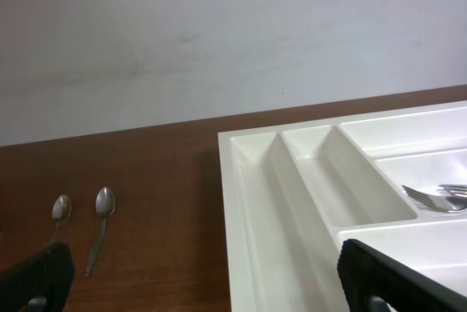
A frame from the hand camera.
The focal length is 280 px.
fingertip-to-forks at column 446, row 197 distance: 36.3 cm
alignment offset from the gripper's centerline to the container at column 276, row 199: Right: 9.1 cm, then down: 14.3 cm
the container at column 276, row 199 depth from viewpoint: 37.3 cm
